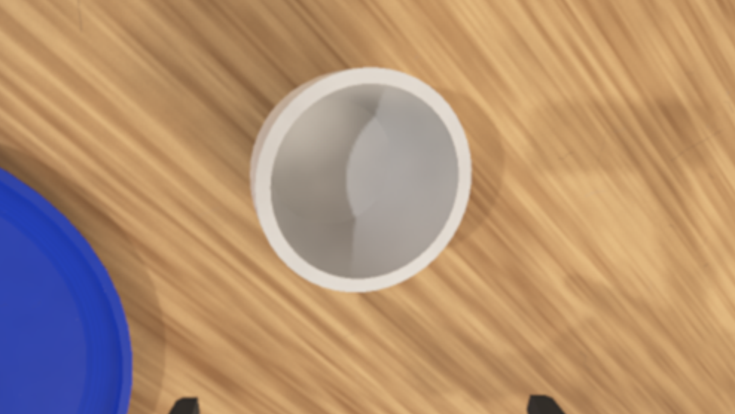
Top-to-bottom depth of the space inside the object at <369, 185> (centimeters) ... 3.5
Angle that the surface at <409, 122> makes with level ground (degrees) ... 80
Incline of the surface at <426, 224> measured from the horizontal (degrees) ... 87
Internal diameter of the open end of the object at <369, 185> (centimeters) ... 5.1
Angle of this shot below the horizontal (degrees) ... 66
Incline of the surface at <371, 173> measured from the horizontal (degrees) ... 0
